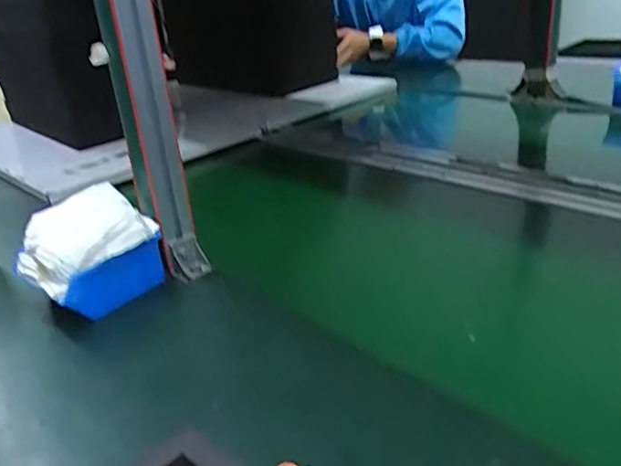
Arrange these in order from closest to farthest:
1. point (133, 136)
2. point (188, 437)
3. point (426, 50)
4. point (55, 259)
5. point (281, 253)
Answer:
point (188, 437) → point (55, 259) → point (133, 136) → point (281, 253) → point (426, 50)

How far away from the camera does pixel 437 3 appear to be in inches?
71.76

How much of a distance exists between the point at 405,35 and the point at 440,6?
0.142 m

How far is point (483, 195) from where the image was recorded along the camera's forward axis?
172.8 cm

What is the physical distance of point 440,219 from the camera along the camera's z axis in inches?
69.37

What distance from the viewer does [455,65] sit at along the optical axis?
1.838 meters

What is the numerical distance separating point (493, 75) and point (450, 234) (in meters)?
0.534

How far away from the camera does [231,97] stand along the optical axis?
1.676 metres

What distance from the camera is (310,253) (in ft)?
5.099

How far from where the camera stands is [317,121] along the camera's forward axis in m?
1.408

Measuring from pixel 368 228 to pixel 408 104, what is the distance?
0.446 m

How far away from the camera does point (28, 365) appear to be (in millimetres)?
537

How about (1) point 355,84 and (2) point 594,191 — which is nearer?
(2) point 594,191

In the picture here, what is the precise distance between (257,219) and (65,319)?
831 mm

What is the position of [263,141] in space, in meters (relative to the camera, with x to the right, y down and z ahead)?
(-0.105, -0.204, 1.258)

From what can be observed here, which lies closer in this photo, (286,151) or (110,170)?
(110,170)

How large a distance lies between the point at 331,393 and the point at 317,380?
0.022m

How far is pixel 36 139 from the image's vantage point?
1.446m

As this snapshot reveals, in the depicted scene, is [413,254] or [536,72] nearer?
[536,72]

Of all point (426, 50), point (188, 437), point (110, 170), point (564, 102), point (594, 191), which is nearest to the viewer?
point (188, 437)

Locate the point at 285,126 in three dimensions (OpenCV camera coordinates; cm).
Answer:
(-5.9, -24.7, 131.9)

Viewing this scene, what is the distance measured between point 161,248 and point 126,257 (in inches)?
1.66

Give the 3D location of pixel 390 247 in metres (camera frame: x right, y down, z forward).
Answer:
(0.250, 0.044, 1.794)
